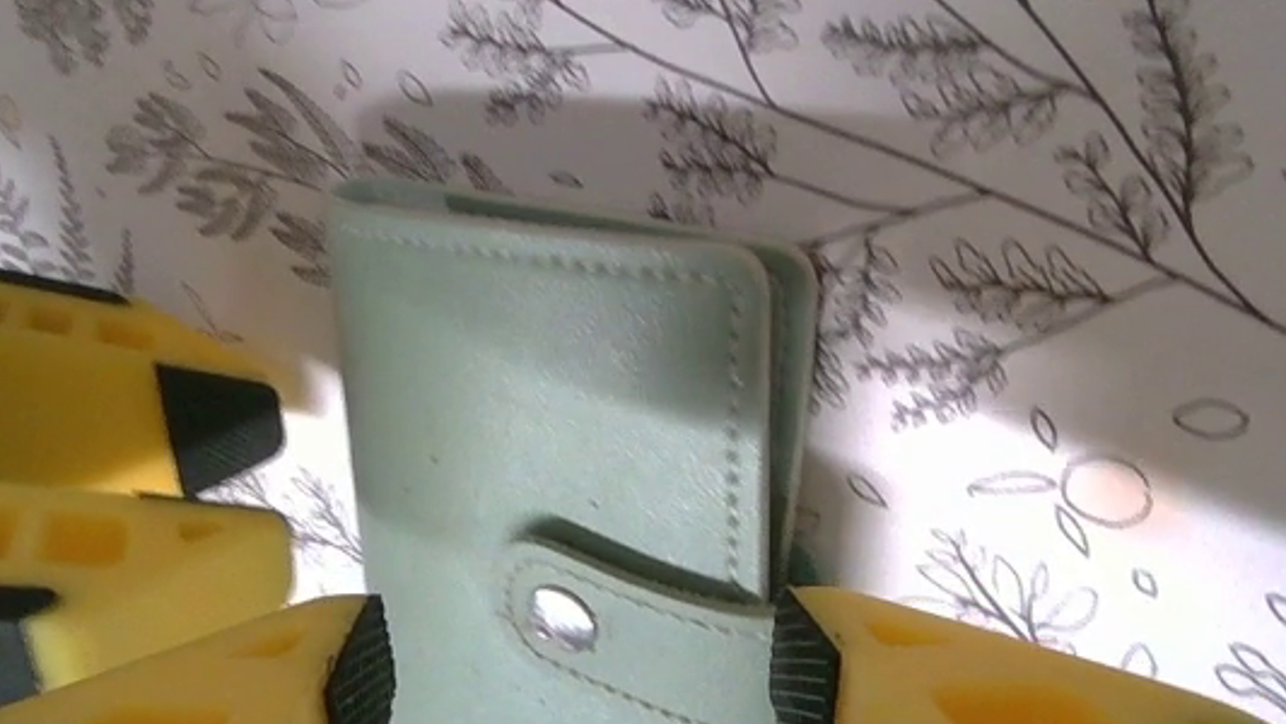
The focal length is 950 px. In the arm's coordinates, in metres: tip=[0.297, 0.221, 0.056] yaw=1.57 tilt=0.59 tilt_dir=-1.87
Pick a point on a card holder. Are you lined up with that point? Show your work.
Card holder: pixel (577, 384)
Spot straight below the gripper: (693, 519)
Offset right in the image ≈ -0.015 m
Offset up in the image ≈ 0.015 m
Image right, in the arm's axes = (cos(yaw), sin(yaw)) = (cos(1.57), sin(1.57)) = (0.001, 1.000)
Image up, in the arm's axes = (-sin(yaw), cos(yaw)) = (-1.000, 0.001)
Move = offset right × image right + offset up × image up = -0.015 × (0.001, 1.000) + 0.015 × (-1.000, 0.001) = (-0.015, -0.015) m
Target = tip + move = (0.297, 0.221) + (-0.015, -0.015) = (0.282, 0.206) m
Distance to move = √((-0.015)² + (-0.015)²) = 0.021 m
Lined up (within 0.02 m)? 0.021 ≥ 0.02, so no
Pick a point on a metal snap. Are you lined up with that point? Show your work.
Metal snap: pixel (560, 619)
Spot straight below the gripper: (693, 519)
Offset right in the image ≈ -0.018 m
Offset up in the image ≈ -0.020 m
Image right, in the arm's axes = (cos(yaw), sin(yaw)) = (cos(1.57), sin(1.57)) = (0.001, 1.000)
Image up, in the arm's axes = (-sin(yaw), cos(yaw)) = (-1.000, 0.001)
Move = offset right × image right + offset up × image up = -0.018 × (0.001, 1.000) + (-0.020) × (-1.000, 0.001) = (0.020, -0.018) m
Target = tip + move = (0.297, 0.221) + (0.020, -0.018) = (0.317, 0.203) m
Distance to move = √(0.020² + (-0.018)²) = 0.027 m
Lined up (within 0.02 m)? 0.027 ≥ 0.02, so no
